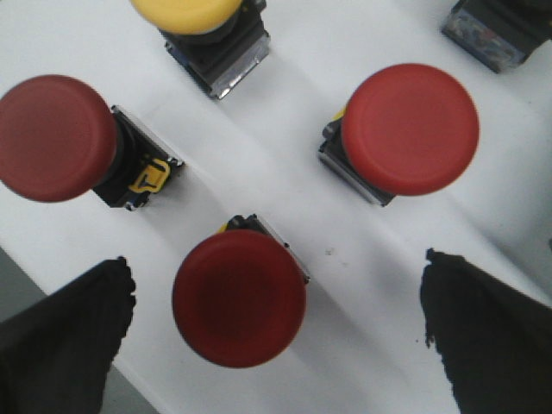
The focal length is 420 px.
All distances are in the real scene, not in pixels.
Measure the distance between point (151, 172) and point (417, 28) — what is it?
5.35 inches

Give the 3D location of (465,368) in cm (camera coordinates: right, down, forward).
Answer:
(3.9, 3.7, 8.7)

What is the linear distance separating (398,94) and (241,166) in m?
0.093

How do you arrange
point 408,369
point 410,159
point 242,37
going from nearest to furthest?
point 410,159 → point 242,37 → point 408,369

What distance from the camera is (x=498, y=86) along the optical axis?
0.194 m

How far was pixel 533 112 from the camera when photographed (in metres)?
0.192

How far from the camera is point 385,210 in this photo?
0.192 meters

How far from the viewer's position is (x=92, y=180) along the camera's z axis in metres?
0.126

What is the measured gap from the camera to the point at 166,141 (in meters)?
0.199

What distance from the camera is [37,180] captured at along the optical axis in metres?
0.123

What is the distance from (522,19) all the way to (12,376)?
0.184m

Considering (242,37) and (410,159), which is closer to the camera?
(410,159)

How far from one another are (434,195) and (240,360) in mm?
119

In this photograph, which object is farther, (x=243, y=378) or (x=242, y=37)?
(x=243, y=378)

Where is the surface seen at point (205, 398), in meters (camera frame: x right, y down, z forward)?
(-0.032, 0.094, 0.191)

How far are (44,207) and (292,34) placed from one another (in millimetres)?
142

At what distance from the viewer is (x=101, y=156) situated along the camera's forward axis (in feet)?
0.408

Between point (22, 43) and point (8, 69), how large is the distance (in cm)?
1.4

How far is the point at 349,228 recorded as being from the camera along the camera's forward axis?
0.193 m

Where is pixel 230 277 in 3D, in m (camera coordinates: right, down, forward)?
(-0.013, 0.025, 0.119)

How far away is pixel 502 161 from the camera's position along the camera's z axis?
0.191 m

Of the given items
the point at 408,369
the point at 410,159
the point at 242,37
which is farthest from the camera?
the point at 408,369

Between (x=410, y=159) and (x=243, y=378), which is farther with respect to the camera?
(x=243, y=378)
